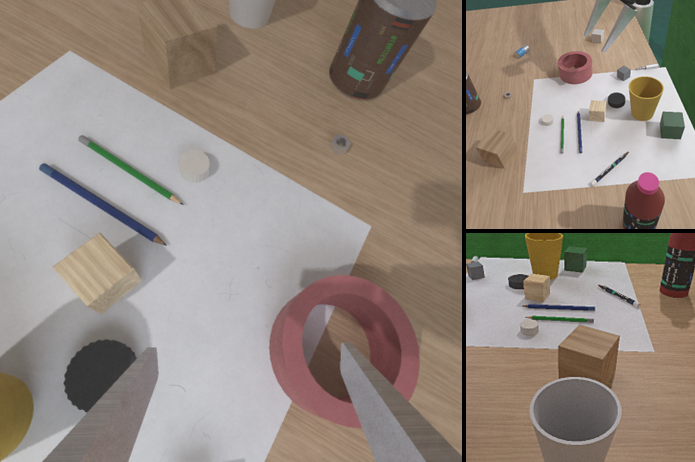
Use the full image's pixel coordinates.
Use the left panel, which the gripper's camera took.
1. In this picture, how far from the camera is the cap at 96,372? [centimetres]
approx. 23.9 cm
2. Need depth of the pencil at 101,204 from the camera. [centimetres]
approx. 29.8 cm
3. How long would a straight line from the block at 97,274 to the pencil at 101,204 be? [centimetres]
approx. 8.1 cm
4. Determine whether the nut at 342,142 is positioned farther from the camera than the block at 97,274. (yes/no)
yes
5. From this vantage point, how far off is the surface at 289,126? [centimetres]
approx. 36.5 cm
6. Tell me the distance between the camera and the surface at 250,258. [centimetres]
approx. 29.9 cm
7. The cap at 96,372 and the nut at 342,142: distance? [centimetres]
approx. 32.3 cm
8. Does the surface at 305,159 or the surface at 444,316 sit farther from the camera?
the surface at 305,159
